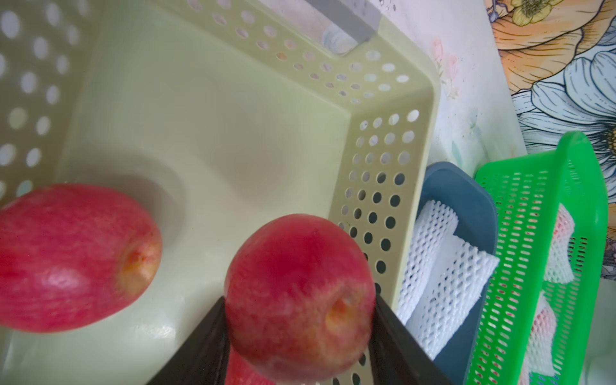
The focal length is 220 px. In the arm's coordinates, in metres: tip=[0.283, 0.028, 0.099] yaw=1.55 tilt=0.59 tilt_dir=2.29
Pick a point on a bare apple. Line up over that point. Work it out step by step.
Bare apple: pixel (299, 267)
Where the gripper would land: (301, 308)
Offset right in the image ≈ -0.010 m
Offset up in the image ≈ 0.027 m
Image right, in the arm's axes = (cos(yaw), sin(yaw)) = (cos(1.55), sin(1.55)) = (0.021, 1.000)
Image up, in the arm's axes = (-sin(yaw), cos(yaw)) = (-1.000, 0.021)
Move = offset right × image right + offset up × image up = -0.010 × (0.021, 1.000) + 0.027 × (-1.000, 0.021) = (-0.027, -0.009) m
New position = tip + move = (0.283, 0.028) + (-0.027, -0.009) = (0.256, 0.019) m
Distance to move = √((-0.027)² + (-0.009)²) = 0.028 m
Already lined up (within 0.02 m)? 0.028 ≥ 0.02, so no
